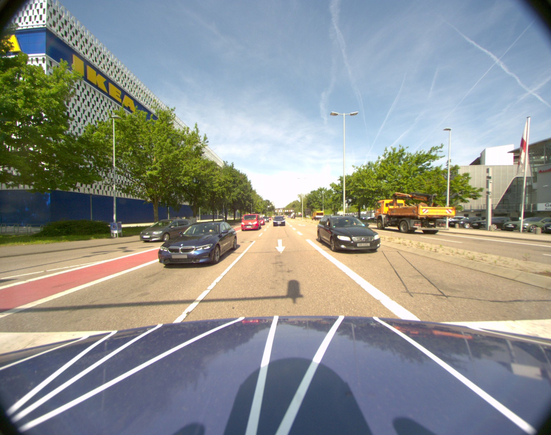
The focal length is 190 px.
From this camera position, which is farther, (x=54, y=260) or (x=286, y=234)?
(x=286, y=234)

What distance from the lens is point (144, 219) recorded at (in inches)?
1583

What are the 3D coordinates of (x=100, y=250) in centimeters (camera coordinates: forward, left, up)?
(1139, 1039, -182)

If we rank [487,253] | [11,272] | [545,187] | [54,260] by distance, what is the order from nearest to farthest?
[11,272], [487,253], [54,260], [545,187]

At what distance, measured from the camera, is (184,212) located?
188 feet

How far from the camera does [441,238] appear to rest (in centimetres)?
1359

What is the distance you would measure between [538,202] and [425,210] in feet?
100

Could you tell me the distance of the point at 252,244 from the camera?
12093 mm

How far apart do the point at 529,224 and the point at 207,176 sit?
3165cm

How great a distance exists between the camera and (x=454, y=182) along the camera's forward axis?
2057cm

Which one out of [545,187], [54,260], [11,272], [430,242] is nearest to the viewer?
[11,272]

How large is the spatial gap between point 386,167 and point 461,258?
95.3 ft

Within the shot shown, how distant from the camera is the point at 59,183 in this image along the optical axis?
1401 centimetres

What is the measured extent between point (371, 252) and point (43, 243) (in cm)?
1985

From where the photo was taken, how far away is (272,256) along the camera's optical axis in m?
8.28

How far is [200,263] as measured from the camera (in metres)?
6.01

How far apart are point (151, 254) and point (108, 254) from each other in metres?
2.64

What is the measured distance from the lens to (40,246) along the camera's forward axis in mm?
12250

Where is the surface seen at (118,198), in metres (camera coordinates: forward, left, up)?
(33.87, 27.68, 3.68)

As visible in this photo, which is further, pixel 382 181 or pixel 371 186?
pixel 371 186

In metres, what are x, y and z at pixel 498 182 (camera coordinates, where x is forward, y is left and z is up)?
(39.78, -45.56, 7.54)

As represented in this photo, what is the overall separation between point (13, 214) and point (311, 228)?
37.2 metres

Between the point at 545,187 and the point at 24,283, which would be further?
the point at 545,187
